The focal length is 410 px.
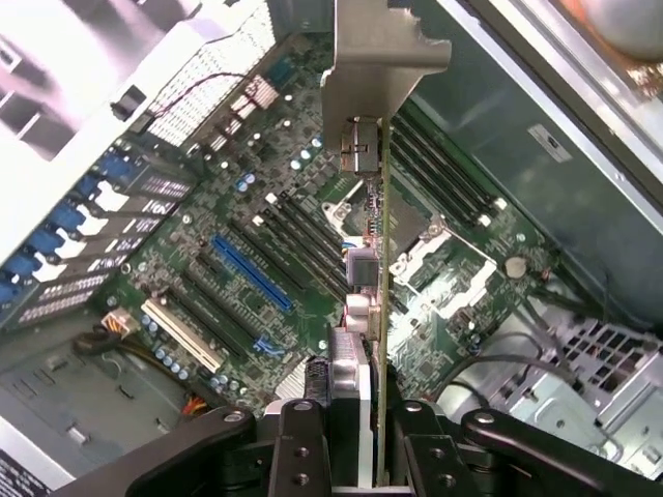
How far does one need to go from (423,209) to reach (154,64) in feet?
0.787

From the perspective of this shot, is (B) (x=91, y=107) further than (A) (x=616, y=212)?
Yes

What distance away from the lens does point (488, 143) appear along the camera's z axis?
1.025 feet

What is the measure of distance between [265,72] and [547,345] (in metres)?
0.356

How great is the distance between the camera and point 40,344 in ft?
0.928

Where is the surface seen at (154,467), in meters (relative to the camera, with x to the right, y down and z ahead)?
(-0.035, 0.042, 0.080)

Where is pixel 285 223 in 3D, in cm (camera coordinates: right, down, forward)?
(-4.0, -2.6, 35.9)

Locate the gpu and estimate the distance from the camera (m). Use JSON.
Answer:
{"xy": [374, 311], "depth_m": 0.132}

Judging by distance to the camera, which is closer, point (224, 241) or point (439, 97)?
point (439, 97)

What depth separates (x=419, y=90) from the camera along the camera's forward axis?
0.336 m

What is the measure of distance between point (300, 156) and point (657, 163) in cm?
34.5

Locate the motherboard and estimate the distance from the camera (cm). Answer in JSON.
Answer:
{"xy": [259, 249], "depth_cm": 35.4}

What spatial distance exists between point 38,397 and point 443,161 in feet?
1.137

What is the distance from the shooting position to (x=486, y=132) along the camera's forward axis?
0.300 meters

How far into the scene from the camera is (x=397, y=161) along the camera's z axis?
361mm

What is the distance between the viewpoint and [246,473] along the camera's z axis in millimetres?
95

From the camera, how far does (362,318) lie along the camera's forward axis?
0.141m

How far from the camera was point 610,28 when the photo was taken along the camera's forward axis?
1.209 feet

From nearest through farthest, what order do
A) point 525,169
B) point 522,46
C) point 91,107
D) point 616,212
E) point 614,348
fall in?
point 522,46 → point 616,212 → point 525,169 → point 614,348 → point 91,107
